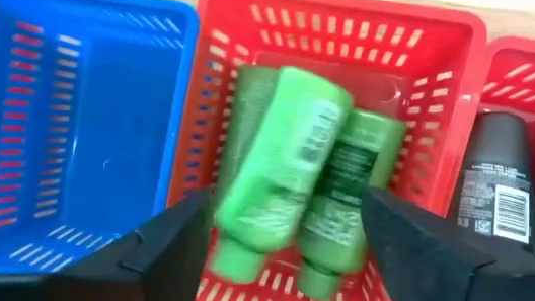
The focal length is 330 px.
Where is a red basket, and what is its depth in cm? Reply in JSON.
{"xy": [360, 40], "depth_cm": 15.3}
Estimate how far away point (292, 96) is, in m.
0.142
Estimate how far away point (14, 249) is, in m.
0.188
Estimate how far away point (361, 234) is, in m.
0.159
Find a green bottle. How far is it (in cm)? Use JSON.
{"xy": [332, 243], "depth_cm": 16.2}
